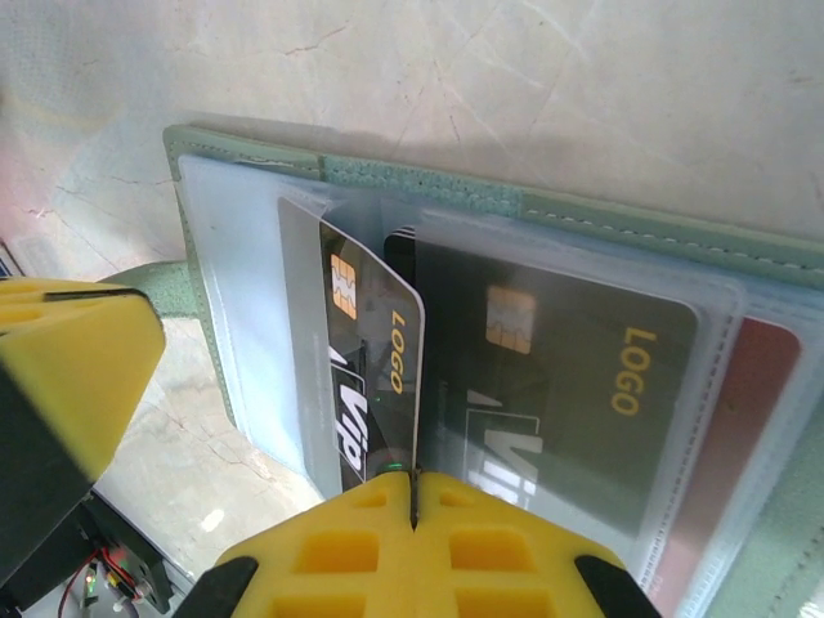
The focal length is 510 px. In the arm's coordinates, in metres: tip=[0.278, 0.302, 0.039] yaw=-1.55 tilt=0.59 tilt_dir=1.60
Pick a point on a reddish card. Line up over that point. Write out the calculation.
Reddish card: pixel (740, 412)
Going straight down, the gripper lands at: (465, 440)
Gap right in the image: about 0.045 m
Gap up in the image: about 0.024 m
Image right, in the arm's axes = (cos(yaw), sin(yaw)) = (cos(-1.55), sin(-1.55)) = (0.021, -1.000)
Image up, in the arm's axes = (-sin(yaw), cos(yaw)) = (1.000, 0.021)
Move = gap right * image right + gap up * image up = 0.045 * (0.021, -1.000) + 0.024 * (1.000, 0.021) = (0.025, -0.044) m
Target = tip + move = (0.278, 0.302) + (0.025, -0.044) = (0.303, 0.258) m
Distance to move = sqrt(0.025^2 + (-0.044)^2) = 0.051 m
Lined up before moving (within 0.02 m)? 0.051 >= 0.02, so no
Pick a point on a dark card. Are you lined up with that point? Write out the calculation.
Dark card: pixel (567, 388)
Going straight down, the gripper lands at: (465, 440)
Gap right in the image: about 0.019 m
Gap up in the image: about 0.021 m
Image right, in the arm's axes = (cos(yaw), sin(yaw)) = (cos(-1.55), sin(-1.55)) = (0.021, -1.000)
Image up, in the arm's axes = (-sin(yaw), cos(yaw)) = (1.000, 0.021)
Move = gap right * image right + gap up * image up = 0.019 * (0.021, -1.000) + 0.021 * (1.000, 0.021) = (0.021, -0.019) m
Target = tip + move = (0.278, 0.302) + (0.021, -0.019) = (0.299, 0.283) m
Distance to move = sqrt(0.021^2 + (-0.019)^2) = 0.028 m
Lined up (within 0.02 m)? 0.028 >= 0.02, so no
